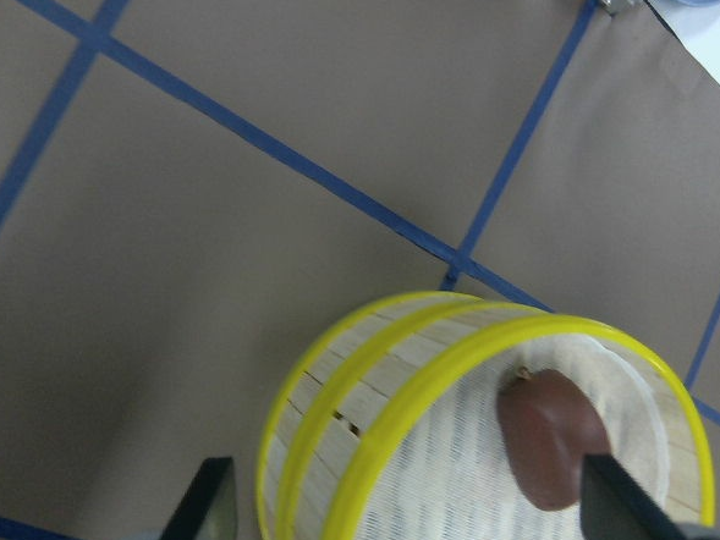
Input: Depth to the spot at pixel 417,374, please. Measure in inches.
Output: The camera is 9.5 in from the spot at pixel 417,374.
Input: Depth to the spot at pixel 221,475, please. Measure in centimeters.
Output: That's 13.5 cm.
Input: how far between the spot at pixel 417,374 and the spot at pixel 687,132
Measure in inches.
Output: About 13.6 in.
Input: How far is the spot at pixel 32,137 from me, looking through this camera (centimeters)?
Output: Roughly 27.9 cm.
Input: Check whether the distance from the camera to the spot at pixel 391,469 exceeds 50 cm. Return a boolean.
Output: false
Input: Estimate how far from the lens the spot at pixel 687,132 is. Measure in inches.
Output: I'd say 17.4 in.
